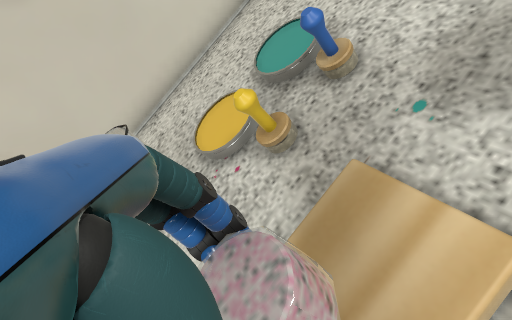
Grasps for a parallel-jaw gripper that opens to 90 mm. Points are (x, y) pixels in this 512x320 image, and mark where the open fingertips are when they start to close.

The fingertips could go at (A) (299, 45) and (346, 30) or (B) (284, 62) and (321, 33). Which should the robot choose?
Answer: A

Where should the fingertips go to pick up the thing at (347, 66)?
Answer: [[302, 50], [343, 21]]

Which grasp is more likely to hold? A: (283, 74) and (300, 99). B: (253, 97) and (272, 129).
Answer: B

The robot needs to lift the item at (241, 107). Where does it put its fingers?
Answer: [[241, 130], [275, 97]]

